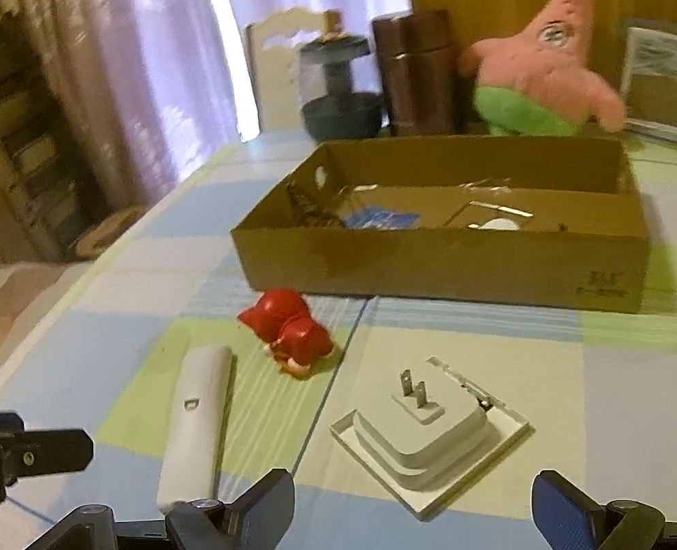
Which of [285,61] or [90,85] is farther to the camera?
[90,85]

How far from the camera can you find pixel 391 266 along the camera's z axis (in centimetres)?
39.6

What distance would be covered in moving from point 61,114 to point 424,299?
7.569ft

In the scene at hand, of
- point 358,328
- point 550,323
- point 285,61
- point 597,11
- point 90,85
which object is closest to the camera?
point 550,323

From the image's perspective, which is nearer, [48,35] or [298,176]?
[298,176]

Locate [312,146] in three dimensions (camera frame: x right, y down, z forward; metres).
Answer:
(-0.043, -0.198, 0.777)

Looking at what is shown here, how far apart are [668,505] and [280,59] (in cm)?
149.5

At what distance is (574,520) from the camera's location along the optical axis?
8.8 centimetres

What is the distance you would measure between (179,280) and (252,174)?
10.35 inches

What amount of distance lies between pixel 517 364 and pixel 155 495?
25.6 cm

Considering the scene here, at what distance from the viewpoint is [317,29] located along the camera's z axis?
130.2 cm

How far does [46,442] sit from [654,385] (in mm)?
337

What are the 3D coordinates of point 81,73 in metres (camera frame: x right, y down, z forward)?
(-1.123, -0.897, 1.900)

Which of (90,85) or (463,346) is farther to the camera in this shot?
(90,85)

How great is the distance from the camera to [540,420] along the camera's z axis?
0.28 metres

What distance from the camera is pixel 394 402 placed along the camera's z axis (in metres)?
0.28

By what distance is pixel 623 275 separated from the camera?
1.063ft

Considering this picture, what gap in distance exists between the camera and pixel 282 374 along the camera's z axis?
371mm

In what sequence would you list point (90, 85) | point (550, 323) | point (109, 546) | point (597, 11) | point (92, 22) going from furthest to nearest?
point (90, 85) → point (92, 22) → point (597, 11) → point (550, 323) → point (109, 546)

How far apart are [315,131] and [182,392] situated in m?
0.49

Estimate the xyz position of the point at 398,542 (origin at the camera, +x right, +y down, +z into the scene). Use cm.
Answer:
(2.8, 13.6, 23.6)

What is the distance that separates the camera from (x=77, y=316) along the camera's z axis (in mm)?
512

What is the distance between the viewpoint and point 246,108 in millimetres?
1762
